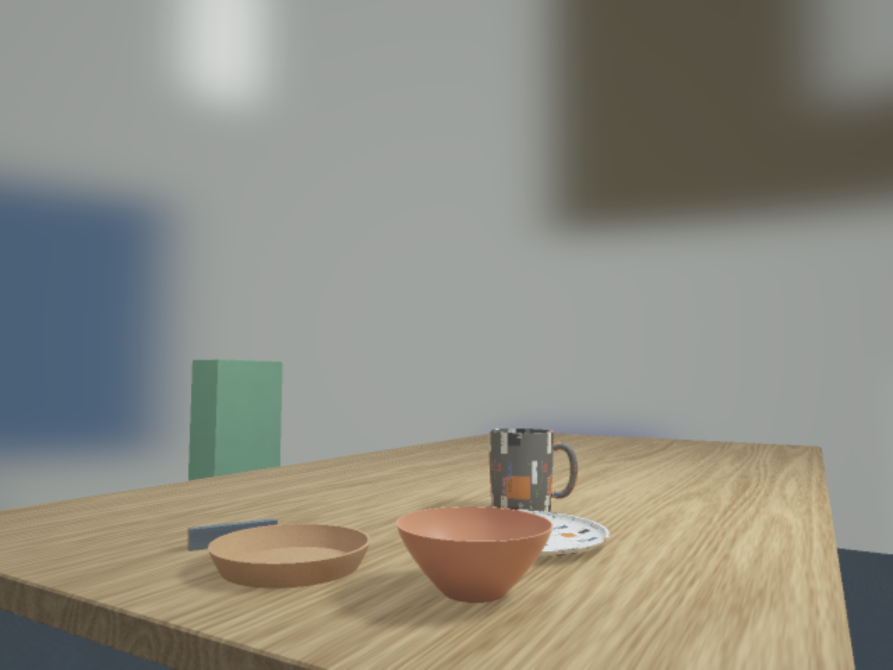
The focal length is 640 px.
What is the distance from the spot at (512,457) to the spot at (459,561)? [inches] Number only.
13.4
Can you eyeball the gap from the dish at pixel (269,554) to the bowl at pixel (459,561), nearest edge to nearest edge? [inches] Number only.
2.0
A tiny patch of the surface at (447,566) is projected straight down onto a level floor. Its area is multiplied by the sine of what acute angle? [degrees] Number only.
34
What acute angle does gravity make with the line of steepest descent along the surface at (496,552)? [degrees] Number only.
23
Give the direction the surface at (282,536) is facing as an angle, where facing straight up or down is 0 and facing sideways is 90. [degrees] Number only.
64
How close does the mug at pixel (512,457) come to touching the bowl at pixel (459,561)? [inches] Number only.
8.6
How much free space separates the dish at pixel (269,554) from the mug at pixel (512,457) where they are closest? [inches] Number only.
9.1
